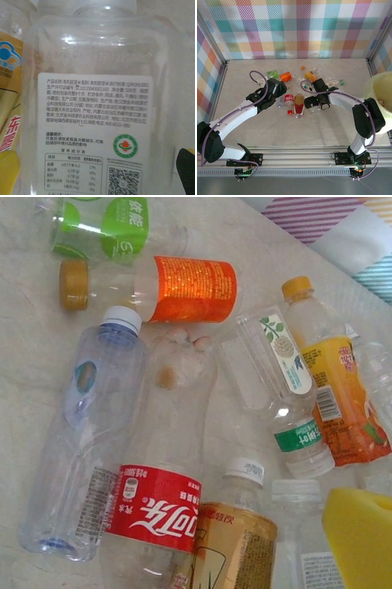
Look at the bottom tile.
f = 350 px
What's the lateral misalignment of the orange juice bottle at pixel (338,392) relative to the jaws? Right 190 mm.
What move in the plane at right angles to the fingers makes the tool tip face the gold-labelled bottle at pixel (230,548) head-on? Right 57 mm, down 135 mm.
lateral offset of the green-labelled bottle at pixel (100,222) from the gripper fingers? Left 36 mm.
